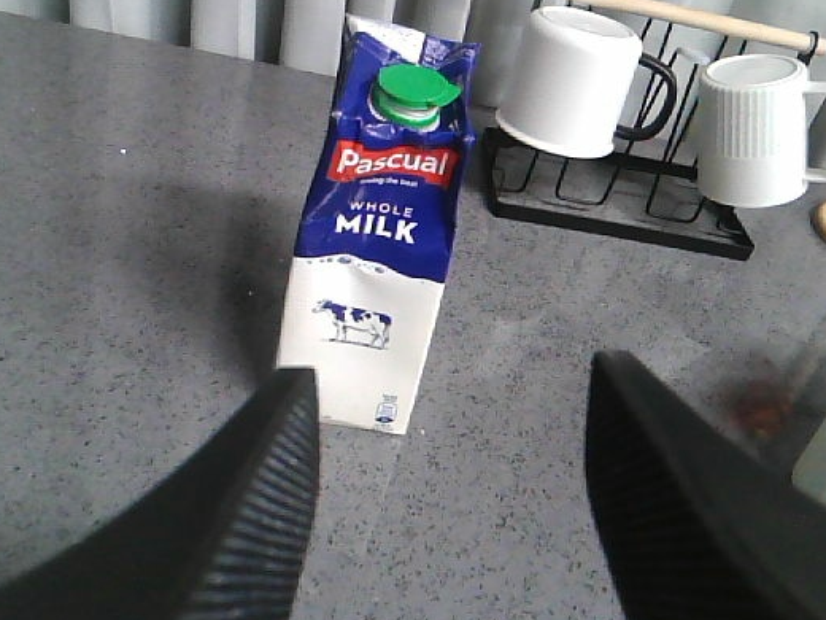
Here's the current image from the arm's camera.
(1) Sweeping the green cap at (409, 94) farther from the cup: fingers go on which side of the green cap at (409, 94), right or left, in the camera view? Return JSON.
Solution: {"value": "right"}
(2) If the cup were turned to face the green cap at (409, 94), would it be facing to the left or right in the photo? Return JSON.
Solution: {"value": "left"}
